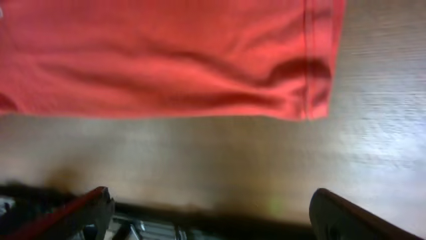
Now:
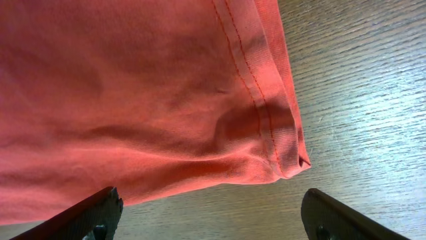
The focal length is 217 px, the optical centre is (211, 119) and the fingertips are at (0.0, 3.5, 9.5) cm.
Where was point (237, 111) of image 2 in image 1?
[292, 62]
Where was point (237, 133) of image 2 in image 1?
[287, 77]
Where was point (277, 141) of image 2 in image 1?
[314, 90]
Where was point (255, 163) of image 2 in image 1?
[291, 104]
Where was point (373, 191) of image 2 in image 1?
[364, 144]
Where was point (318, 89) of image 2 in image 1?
[351, 59]
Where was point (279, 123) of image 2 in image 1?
[318, 77]
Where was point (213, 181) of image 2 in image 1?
[256, 110]
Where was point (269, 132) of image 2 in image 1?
[310, 82]
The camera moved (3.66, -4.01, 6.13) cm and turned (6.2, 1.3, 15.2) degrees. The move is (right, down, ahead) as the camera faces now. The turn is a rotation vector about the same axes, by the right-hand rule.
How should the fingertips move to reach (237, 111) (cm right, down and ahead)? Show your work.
In image 1: (292, 62)
Lens distortion: small
Corrected for the turn = (292, 62) rotated by (-6.2, -1.3, -15.2) degrees = (270, 69)
Parallax in y = 69 − 111 = -42 px
Pixels from centre = 69 − 119 = -50 px
Depth = (focal length × move down − pixels from centre × move ahead) / parallax = (217 × (-4.01) − (-50) × 6.13) / (-42) = (-870.17 − (-306.5)) / (-42) = -563.67 / (-42) = 13.4 cm
Right of the camera = (x − centre x) × depth / focal length = (237 − 211) × 13.4 / 217 = 1.6 cm
Down from the camera = (y − centre y) × depth / focal length = (111 − 119) × 13.4 / 217 = -0.5 cm
Offset = (right, down, depth) − fingertips = (1.6, -0.5, 13.4) − (0.0, 3.5, 9.5) = (1.6, -4.0, 3.9) cm
Would closing now pinch that exact spot? no
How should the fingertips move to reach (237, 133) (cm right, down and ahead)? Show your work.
In image 1: (287, 77)
Lens distortion: small
Corrected for the turn = (287, 77) rotated by (-6.2, -1.3, -15.2) degrees = (270, 84)
Parallax in y = 84 − 133 = -49 px
Pixels from centre = 84 − 119 = -35 px
Depth = (focal length × move down − pixels from centre × move ahead) / parallax = (217 × (-4.01) − (-35) × 6.13) / (-49) = (-870.17 − (-214.55)) / (-49) = -655.62 / (-49) = 13.4 cm
Right of the camera = (x − centre x) × depth / focal length = (237 − 211) × 13.4 / 217 = 1.6 cm
Down from the camera = (y − centre y) × depth / focal length = (133 − 119) × 13.4 / 217 = 0.9 cm
Offset = (right, down, depth) − fingertips = (1.6, 0.9, 13.4) − (0.0, 3.5, 9.5) = (1.6, -2.6, 3.9) cm
Would closing now pinch that exact spot? no
